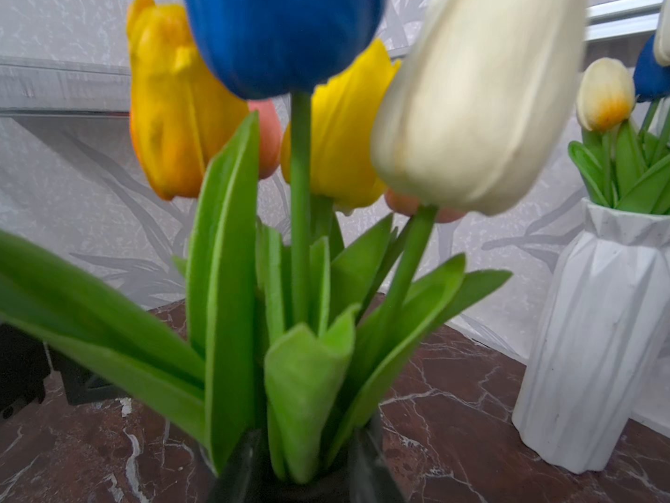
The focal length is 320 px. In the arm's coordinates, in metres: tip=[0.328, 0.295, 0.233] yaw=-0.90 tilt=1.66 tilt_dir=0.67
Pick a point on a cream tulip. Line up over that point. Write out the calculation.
Cream tulip: at (479, 98)
Going straight down, the gripper lands at: (297, 446)
Offset right in the image ≈ 0.034 m
Offset up in the image ≈ -0.010 m (measured in the arm's xy plane; from this camera angle, the point appears above the landing spot)
Image right, in the arm's axes = (cos(yaw), sin(yaw)) = (cos(-0.90), sin(-0.90)) = (0.622, -0.783)
Image up, in the arm's axes = (-sin(yaw), cos(yaw)) = (0.783, 0.622)
Move = offset right * image right + offset up * image up = 0.034 * (0.622, -0.783) + (-0.010) * (0.783, 0.622) = (0.013, -0.033) m
Target = tip + move = (0.328, 0.295) + (0.013, -0.033) = (0.341, 0.262) m
Length of the move = sqrt(0.013^2 + (-0.033)^2) = 0.035 m
Lined up before the move (within 0.02 m)? 0.035 >= 0.02, so no
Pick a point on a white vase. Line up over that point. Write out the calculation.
White vase: at (619, 276)
Going straight down, the gripper lands at: (297, 446)
Offset right in the image ≈ 0.250 m
Offset up in the image ≈ 0.151 m
Image right, in the arm's axes = (cos(yaw), sin(yaw)) = (cos(-0.90), sin(-0.90)) = (0.622, -0.783)
Image up, in the arm's axes = (-sin(yaw), cos(yaw)) = (0.783, 0.622)
Move = offset right * image right + offset up * image up = 0.250 * (0.622, -0.783) + 0.151 * (0.783, 0.622) = (0.274, -0.102) m
Target = tip + move = (0.328, 0.295) + (0.274, -0.102) = (0.602, 0.193) m
Length of the move = sqrt(0.274^2 + (-0.102)^2) = 0.292 m
Lined up before the move (within 0.02 m)? 0.292 >= 0.02, so no
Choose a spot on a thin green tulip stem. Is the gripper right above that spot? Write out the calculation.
Thin green tulip stem: at (669, 120)
Going straight down, the gripper lands at: (297, 446)
Offset right in the image ≈ 0.257 m
Offset up in the image ≈ 0.160 m
Image right, in the arm's axes = (cos(yaw), sin(yaw)) = (cos(-0.90), sin(-0.90)) = (0.622, -0.783)
Image up, in the arm's axes = (-sin(yaw), cos(yaw)) = (0.783, 0.622)
Move = offset right * image right + offset up * image up = 0.257 * (0.622, -0.783) + 0.160 * (0.783, 0.622) = (0.285, -0.102) m
Target = tip + move = (0.328, 0.295) + (0.285, -0.102) = (0.613, 0.193) m
Length of the move = sqrt(0.285^2 + (-0.102)^2) = 0.303 m
Lined up (within 0.02 m)? 0.303 >= 0.02, so no
